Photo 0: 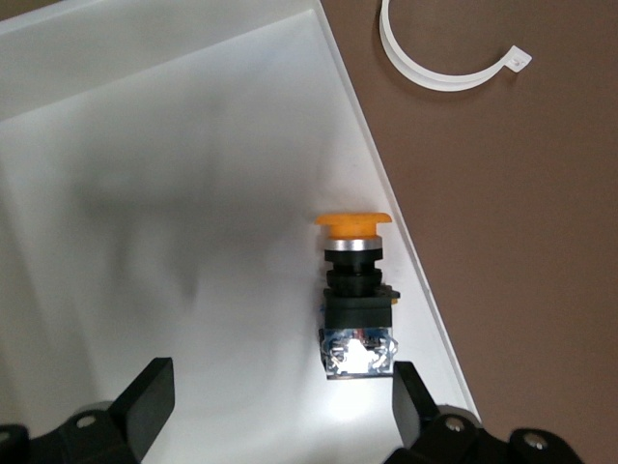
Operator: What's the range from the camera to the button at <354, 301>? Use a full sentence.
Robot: Measured from the camera, the button at <354, 301> is 18.0 centimetres away.
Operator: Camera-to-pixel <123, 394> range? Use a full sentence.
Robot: In camera coordinates, pixel <123, 394> has a depth of 12.0 centimetres.
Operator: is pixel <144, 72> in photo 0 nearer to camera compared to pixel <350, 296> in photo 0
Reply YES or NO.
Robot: NO
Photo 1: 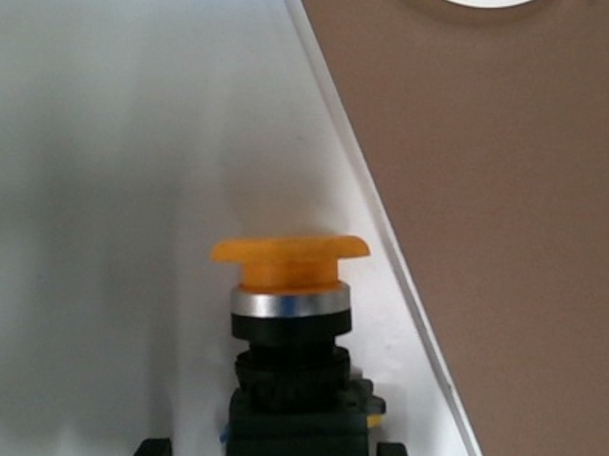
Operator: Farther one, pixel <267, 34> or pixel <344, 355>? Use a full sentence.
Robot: Of pixel <267, 34> and pixel <344, 355>, the camera is farther from pixel <267, 34>.
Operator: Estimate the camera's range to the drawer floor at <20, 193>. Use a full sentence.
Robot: From the look of it, the drawer floor at <20, 193> is 16.5 centimetres from the camera.
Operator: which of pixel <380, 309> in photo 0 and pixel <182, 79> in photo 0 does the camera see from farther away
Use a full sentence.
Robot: Out of pixel <380, 309> in photo 0 and pixel <182, 79> in photo 0, the one further from the camera is pixel <182, 79> in photo 0.
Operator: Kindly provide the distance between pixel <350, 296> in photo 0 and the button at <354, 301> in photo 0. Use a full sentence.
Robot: The real-world distance between pixel <350, 296> in photo 0 and the button at <354, 301> in photo 0 is approximately 0.3 centimetres.
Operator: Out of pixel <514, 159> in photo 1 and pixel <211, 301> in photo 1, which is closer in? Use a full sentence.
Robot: Comparing pixel <514, 159> in photo 1 with pixel <211, 301> in photo 1, the nearer to the camera is pixel <211, 301> in photo 1.
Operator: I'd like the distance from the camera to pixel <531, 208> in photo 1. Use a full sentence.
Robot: In camera coordinates, pixel <531, 208> in photo 1 has a depth of 38.0 centimetres.
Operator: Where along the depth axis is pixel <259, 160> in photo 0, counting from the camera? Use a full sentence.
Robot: The camera sees pixel <259, 160> in photo 0 at a depth of 21.0 centimetres.
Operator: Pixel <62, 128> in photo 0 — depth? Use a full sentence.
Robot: The camera is separated from pixel <62, 128> in photo 0 by 20.6 centimetres.
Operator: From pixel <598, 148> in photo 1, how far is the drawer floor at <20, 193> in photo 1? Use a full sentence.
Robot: A string stretched from pixel <598, 148> in photo 1 to the drawer floor at <20, 193> in photo 1 would measure 35.0 centimetres.
